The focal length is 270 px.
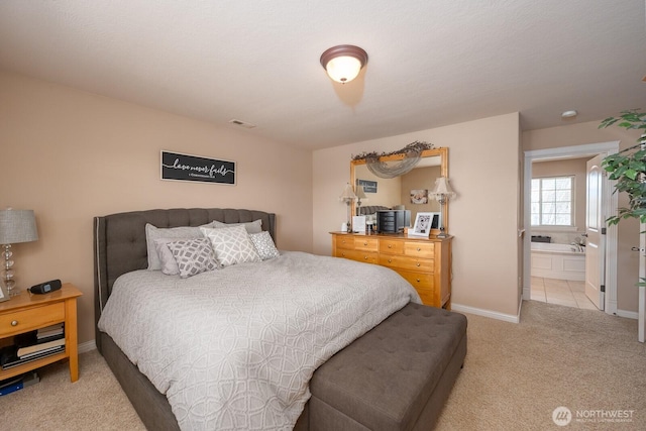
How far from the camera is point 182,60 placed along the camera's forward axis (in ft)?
6.32

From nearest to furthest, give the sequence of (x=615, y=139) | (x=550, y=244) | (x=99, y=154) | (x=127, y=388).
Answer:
(x=127, y=388)
(x=99, y=154)
(x=615, y=139)
(x=550, y=244)

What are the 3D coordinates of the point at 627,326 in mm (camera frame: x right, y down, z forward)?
(3321, 1212, 2936)

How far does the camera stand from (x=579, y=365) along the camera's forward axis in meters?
2.20

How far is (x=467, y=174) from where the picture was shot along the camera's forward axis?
3.35 meters

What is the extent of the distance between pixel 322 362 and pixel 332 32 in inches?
75.9

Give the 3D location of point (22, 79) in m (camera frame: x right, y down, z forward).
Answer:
(-2.41, -1.09, 2.16)

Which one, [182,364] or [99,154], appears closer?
[182,364]

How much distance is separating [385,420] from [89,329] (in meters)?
2.77

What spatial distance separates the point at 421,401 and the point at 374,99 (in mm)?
2423

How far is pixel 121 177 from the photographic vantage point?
2.66 metres

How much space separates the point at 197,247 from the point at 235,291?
86 cm

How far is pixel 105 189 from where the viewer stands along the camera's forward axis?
256cm

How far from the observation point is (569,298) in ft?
12.8

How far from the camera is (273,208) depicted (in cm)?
416

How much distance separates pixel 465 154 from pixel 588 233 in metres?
2.31

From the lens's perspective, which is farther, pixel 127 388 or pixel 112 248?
pixel 112 248

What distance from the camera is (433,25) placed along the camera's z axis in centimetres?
158

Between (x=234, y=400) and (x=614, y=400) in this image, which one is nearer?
(x=234, y=400)

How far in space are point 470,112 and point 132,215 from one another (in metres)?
3.69

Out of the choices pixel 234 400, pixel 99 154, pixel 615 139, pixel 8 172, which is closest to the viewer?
pixel 234 400

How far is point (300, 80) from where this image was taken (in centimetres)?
223

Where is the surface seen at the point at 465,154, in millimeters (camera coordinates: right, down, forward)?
(1776, -753, 3346)
